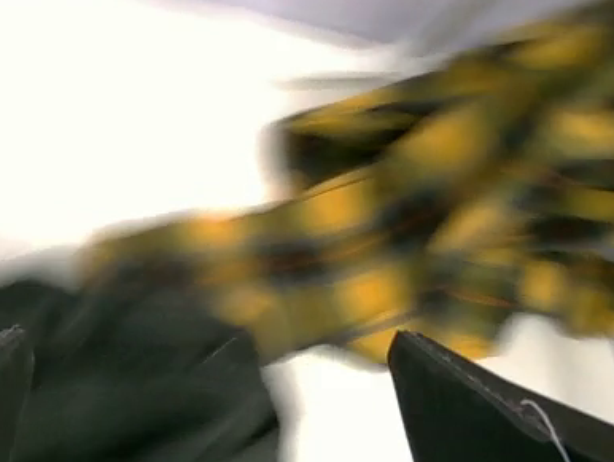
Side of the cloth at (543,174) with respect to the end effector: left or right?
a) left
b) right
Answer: b
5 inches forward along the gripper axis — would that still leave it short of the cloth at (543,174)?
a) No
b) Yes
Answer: b
